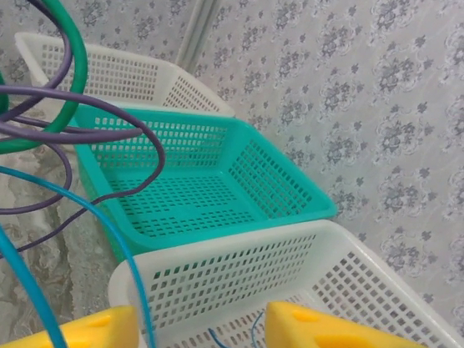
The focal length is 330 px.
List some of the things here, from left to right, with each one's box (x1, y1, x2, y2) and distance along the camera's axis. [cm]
- white plastic basket: [15, 33, 235, 117]; 70.6 cm
- teal plastic basket: [75, 105, 337, 255]; 63.0 cm

